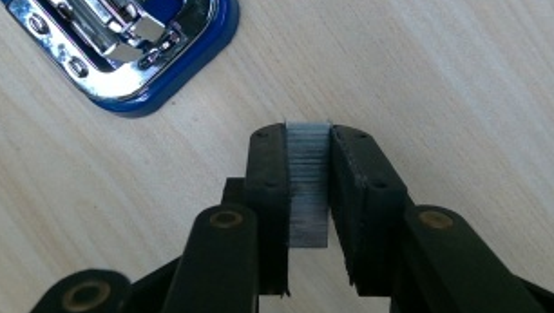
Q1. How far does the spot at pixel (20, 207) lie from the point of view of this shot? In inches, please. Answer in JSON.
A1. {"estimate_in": 5.5}

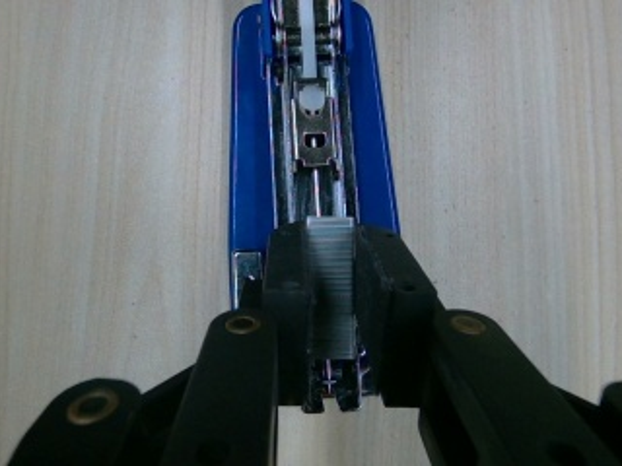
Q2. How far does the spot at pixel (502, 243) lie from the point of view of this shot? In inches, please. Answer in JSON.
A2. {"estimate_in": 6.1}

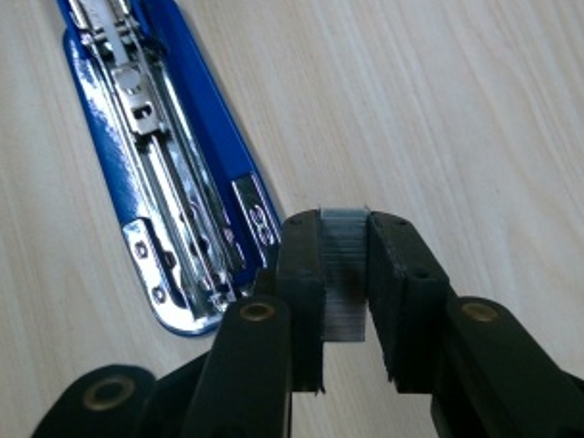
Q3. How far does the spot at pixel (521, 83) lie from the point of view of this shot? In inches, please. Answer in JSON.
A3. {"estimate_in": 7.1}

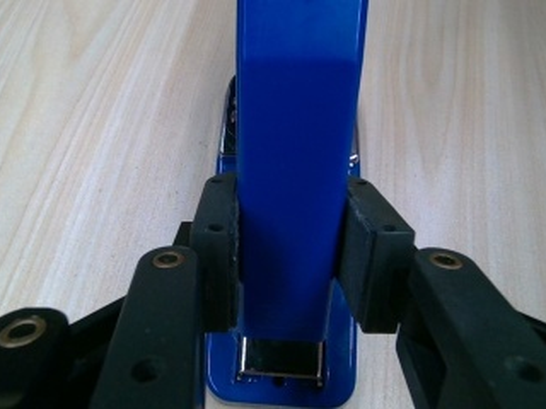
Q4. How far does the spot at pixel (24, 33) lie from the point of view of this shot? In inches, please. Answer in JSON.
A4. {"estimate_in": 7.7}

